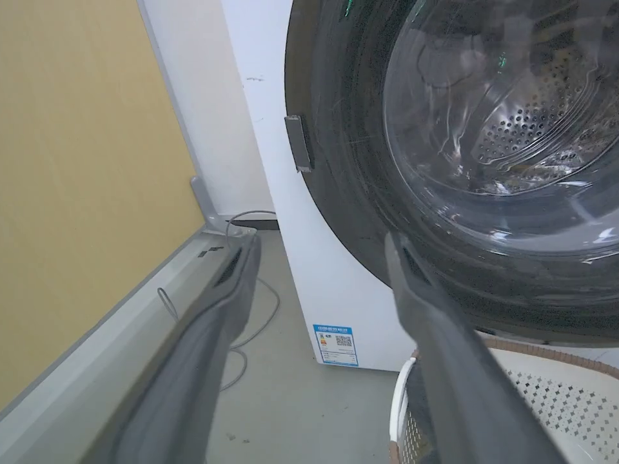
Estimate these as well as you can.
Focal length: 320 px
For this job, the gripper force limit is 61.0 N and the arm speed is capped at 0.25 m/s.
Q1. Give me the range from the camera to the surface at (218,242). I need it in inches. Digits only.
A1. 45.6

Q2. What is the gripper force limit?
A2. The gripper force limit is 61.0 N.

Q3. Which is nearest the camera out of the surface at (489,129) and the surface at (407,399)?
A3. surface at (489,129)

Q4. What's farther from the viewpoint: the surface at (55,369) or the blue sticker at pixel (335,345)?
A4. surface at (55,369)

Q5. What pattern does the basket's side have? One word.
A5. Holes

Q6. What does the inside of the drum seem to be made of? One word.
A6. Metal

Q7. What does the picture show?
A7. A gripper's two fingers are in front of a white front-loading washing machine with a round, dark-rimmed door, with a pale basket at the lower right and a cable on the floor to the left.

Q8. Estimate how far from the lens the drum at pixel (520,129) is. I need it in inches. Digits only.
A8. 13.4

